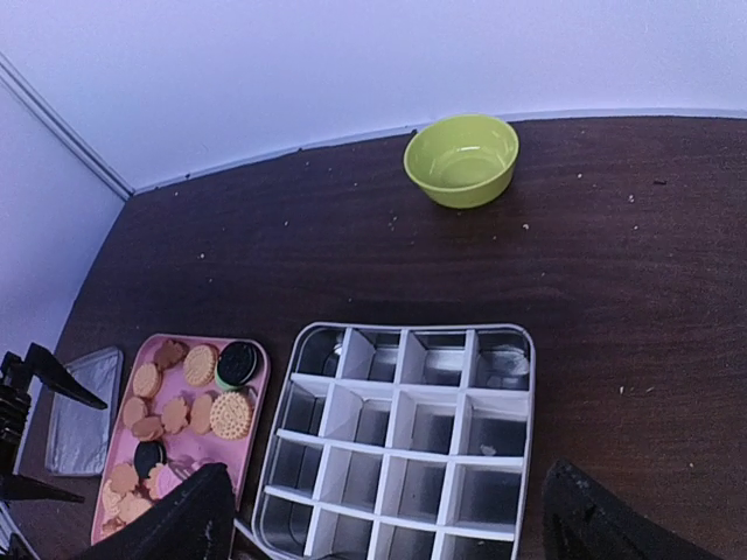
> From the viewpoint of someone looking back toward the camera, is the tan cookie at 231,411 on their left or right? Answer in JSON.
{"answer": "right"}
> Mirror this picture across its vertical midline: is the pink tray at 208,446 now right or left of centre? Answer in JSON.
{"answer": "right"}
